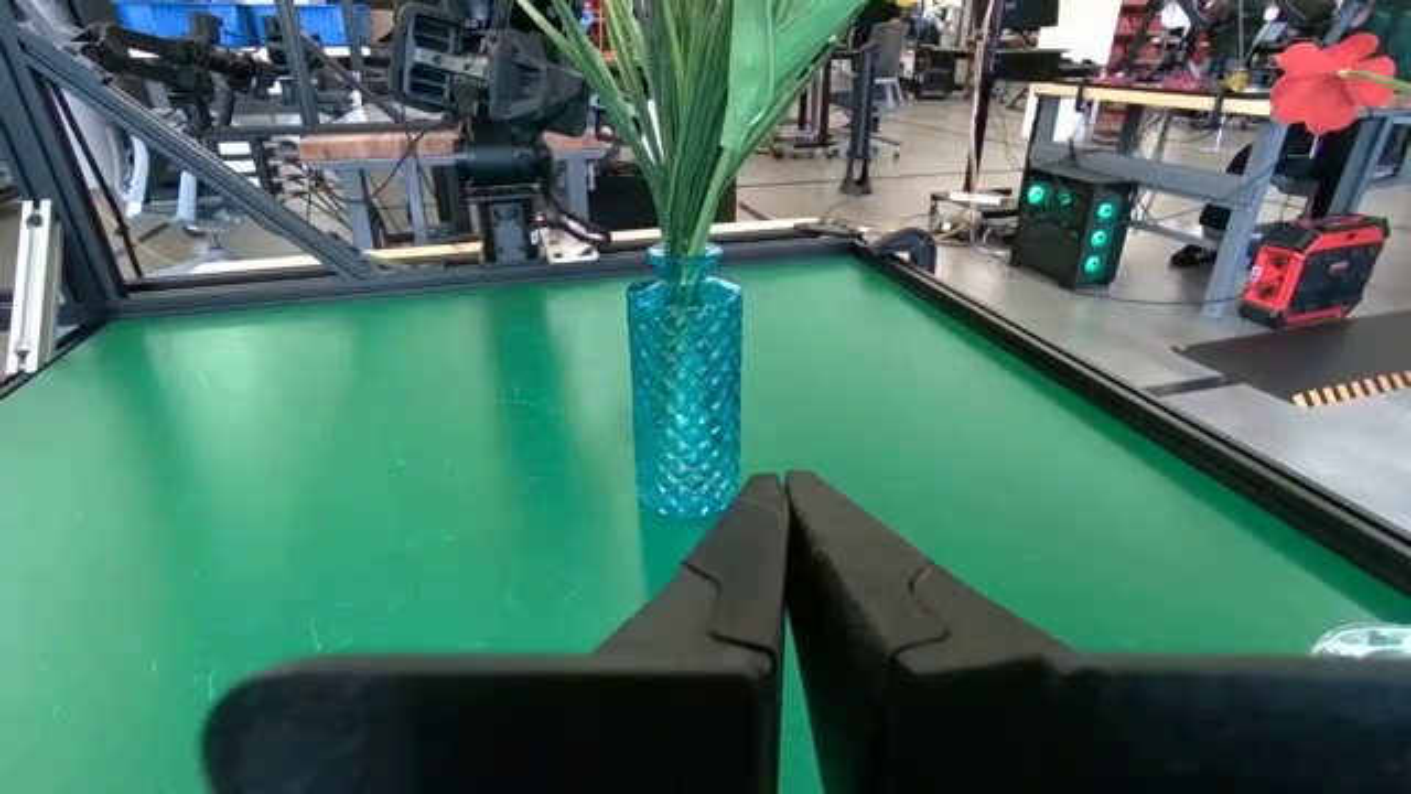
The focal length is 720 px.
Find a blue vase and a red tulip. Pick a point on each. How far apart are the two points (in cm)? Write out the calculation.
Blue vase: pixel (684, 305), depth ≈ 32.7 cm
Red tulip: pixel (1334, 80), depth ≈ 30.6 cm
Gap across the image ≈ 29.7 cm
Depth gap = 32.7 − 30.6 = 2.1 cm
Total distance = √(gap across the image² + depth gap²) = √(29.7² + 2.1²) = 29.8 cm
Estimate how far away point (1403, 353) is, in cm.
249.4
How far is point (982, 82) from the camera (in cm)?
360.2
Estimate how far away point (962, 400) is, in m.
0.478
